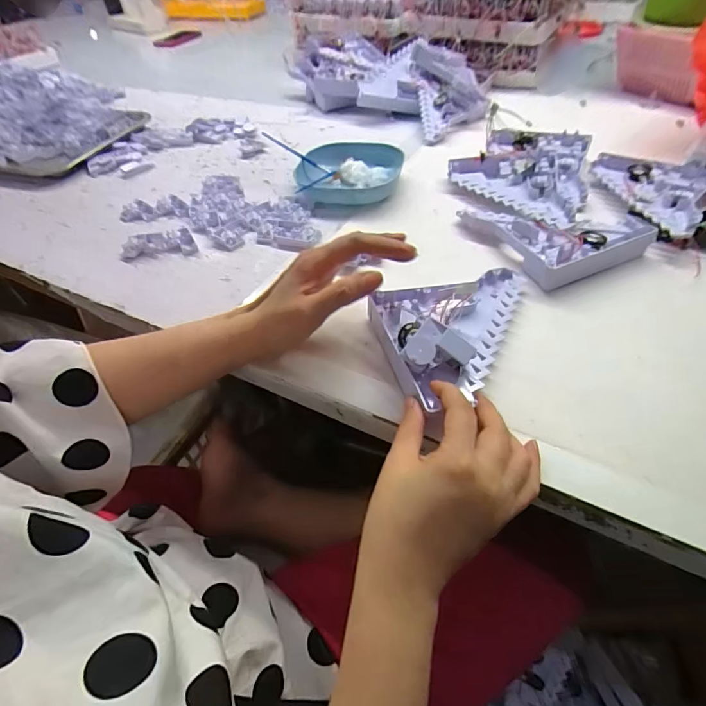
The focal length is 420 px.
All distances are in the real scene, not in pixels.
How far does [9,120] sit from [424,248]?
2.603 ft

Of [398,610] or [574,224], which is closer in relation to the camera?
[398,610]

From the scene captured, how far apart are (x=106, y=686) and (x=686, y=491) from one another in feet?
1.148

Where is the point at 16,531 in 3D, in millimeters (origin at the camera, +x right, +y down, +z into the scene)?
(-171, 90, 211)

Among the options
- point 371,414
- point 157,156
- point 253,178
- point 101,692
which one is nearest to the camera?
point 101,692

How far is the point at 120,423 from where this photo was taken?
341 mm

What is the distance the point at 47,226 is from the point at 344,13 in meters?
0.774

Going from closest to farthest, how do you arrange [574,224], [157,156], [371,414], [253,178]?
[371,414]
[574,224]
[253,178]
[157,156]

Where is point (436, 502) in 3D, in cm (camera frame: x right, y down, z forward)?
(4.7, 8.4, 23.4)

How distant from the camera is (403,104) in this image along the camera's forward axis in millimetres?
723

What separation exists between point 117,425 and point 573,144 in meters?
0.649

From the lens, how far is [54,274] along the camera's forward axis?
1.553ft

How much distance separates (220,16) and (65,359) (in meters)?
1.629

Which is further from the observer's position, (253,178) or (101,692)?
(253,178)

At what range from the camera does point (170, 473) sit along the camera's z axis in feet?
1.940

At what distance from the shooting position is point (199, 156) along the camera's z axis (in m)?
0.677

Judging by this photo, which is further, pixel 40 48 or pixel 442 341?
pixel 40 48

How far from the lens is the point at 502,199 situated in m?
0.497

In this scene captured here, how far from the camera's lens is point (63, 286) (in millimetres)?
460

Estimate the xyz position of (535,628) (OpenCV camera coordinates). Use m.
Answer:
(0.163, 0.246, 0.371)

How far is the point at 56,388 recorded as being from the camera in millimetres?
323

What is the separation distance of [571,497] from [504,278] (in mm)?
211

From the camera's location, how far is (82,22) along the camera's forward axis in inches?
61.97
